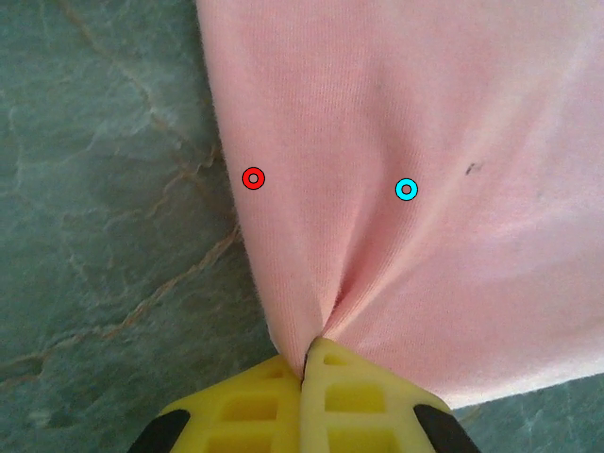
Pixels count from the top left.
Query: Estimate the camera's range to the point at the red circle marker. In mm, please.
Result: 87 mm, roughly.
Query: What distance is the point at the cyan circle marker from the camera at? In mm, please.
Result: 94 mm or so.
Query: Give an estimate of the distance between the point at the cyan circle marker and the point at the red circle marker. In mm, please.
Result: It's about 39 mm.
